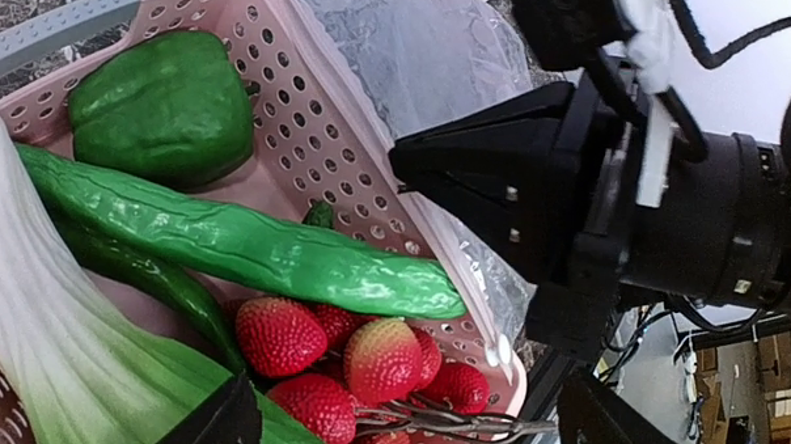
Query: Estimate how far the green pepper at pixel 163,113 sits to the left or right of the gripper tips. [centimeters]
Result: 10.4 cm left
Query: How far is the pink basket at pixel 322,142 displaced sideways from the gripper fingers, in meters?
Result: 0.043 m left
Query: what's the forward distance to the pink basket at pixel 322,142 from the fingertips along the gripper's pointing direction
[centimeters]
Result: Approximately 15.3 cm
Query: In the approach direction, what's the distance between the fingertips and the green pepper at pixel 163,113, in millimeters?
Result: Approximately 102 mm
